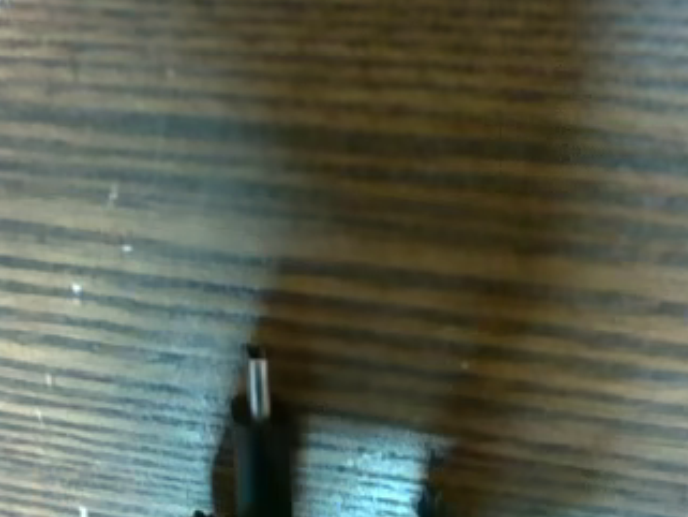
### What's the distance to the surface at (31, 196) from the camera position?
~8.6 centimetres

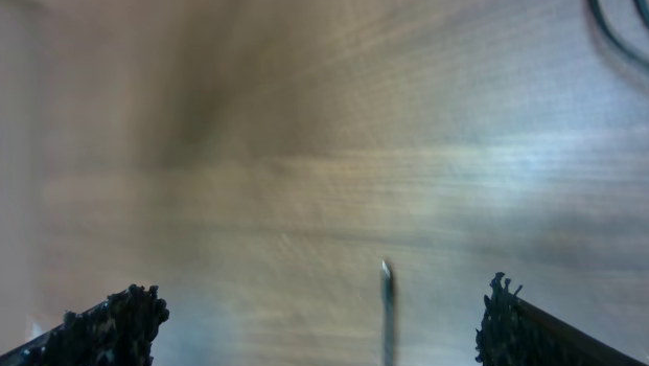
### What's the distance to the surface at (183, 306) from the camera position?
~46.9 centimetres

